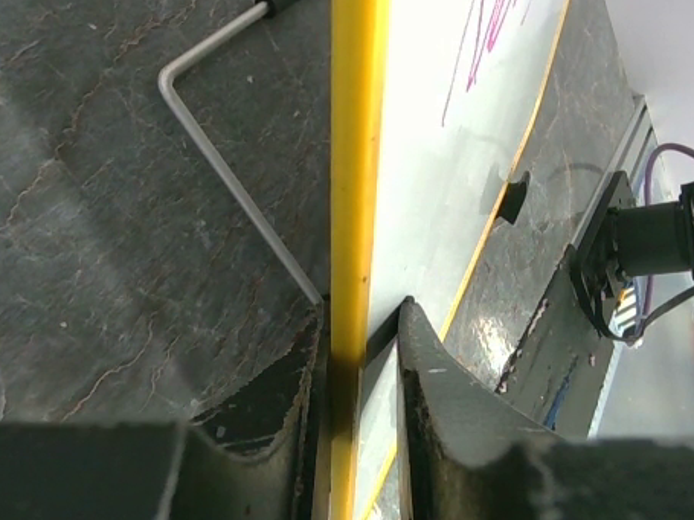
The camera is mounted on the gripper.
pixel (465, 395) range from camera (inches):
3.7
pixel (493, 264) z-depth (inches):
14.6
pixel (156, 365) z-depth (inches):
7.5
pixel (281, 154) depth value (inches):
9.6
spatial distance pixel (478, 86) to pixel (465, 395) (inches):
3.3
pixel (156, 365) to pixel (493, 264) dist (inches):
9.3
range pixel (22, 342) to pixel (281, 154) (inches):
4.7
